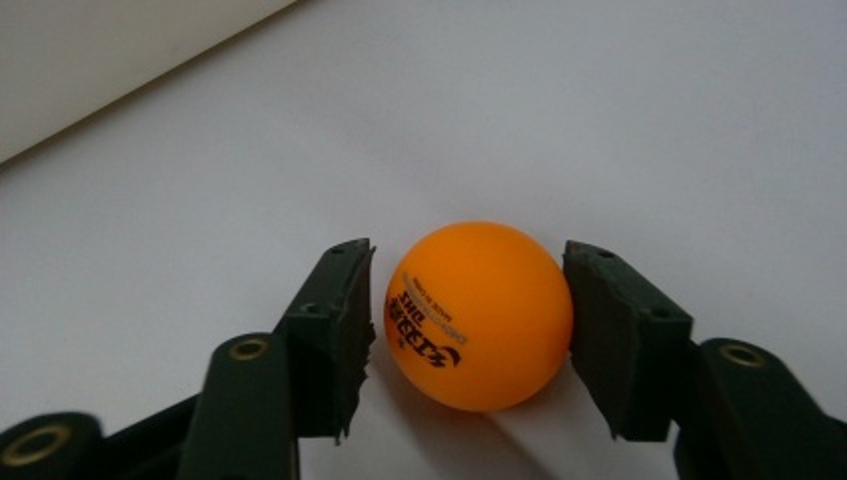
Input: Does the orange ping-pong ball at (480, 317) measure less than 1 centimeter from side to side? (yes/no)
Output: No.
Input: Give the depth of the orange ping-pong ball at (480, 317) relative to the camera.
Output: 6.7 centimeters.
